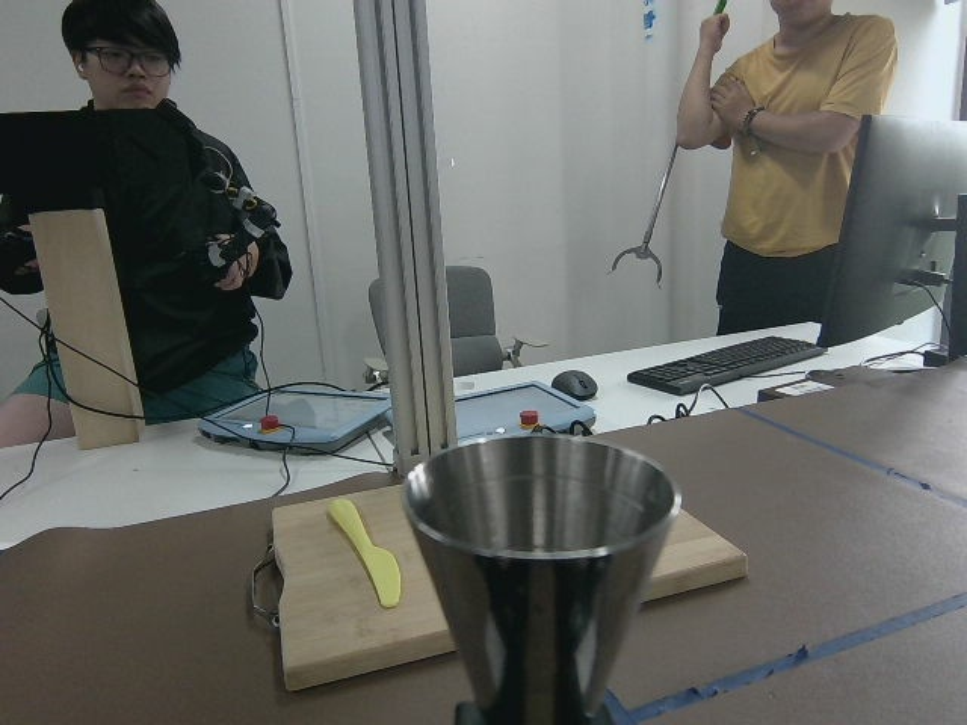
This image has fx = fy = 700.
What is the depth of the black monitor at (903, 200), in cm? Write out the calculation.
Physical size ~ 31.9 cm
Opposite edges: (893, 323), (910, 118)
Apparent size = sqrt((910 - 893)**2 + (323 - 118)**2) = 206 px
Depth = focal length * physical size / apparent size = 700 * 31.9 / 206 = 108.4 cm
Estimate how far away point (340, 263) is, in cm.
254.8
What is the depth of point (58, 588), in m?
0.56
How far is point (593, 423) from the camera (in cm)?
112.0
